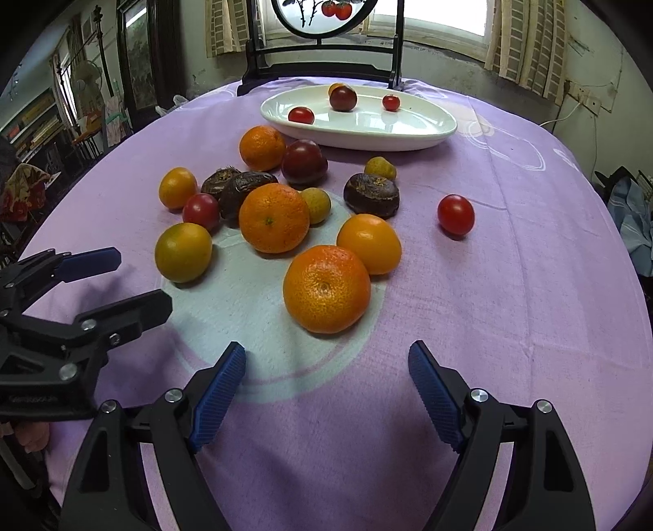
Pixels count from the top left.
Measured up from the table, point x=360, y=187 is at 20 millimetres.
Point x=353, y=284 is 28 millimetres above the table.
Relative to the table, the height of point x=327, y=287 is 28 millimetres.
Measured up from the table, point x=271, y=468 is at 0 millimetres.
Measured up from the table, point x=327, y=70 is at 42 millimetres.
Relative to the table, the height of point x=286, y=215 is 28 millimetres.
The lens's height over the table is 122 millimetres.
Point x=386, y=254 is 19 millimetres above the table.
